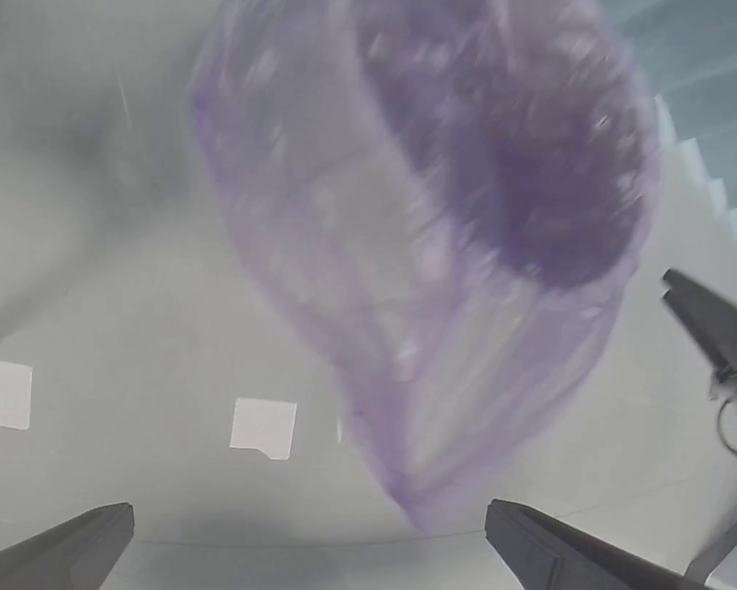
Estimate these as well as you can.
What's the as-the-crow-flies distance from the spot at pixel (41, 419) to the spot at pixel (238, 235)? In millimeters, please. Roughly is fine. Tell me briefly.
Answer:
Around 256 millimetres, point to point.
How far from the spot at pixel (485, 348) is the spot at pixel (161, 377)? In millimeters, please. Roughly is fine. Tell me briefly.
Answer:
The distance is about 368 millimetres.
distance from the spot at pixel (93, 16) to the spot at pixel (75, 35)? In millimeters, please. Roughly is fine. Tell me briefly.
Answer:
Around 29 millimetres.
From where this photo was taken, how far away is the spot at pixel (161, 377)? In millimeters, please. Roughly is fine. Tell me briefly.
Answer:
It's 302 millimetres away.
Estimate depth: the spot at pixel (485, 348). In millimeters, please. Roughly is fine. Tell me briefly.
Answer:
461 millimetres from the camera.
